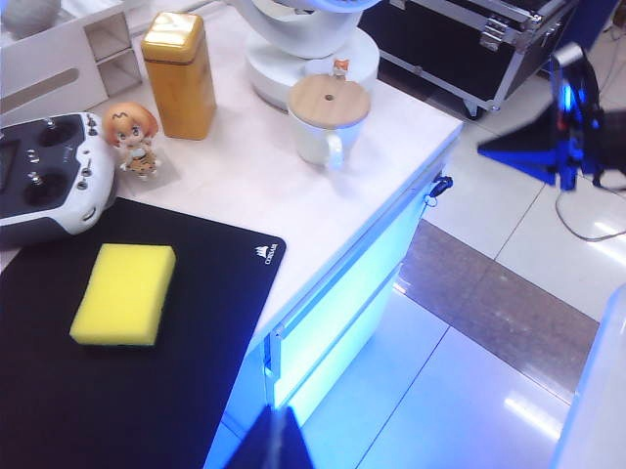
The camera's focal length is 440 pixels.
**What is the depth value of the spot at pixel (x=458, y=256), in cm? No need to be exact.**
It's about 145cm away.

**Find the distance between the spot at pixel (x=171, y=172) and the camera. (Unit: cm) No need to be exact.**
About 57cm.

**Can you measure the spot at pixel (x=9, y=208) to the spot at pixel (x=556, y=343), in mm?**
It comes to 1337mm.

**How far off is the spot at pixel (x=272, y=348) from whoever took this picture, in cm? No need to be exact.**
It's roughly 54cm from the lens.

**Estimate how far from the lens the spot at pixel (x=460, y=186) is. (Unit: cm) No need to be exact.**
Estimated at 165cm.

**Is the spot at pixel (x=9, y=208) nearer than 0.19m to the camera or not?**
No

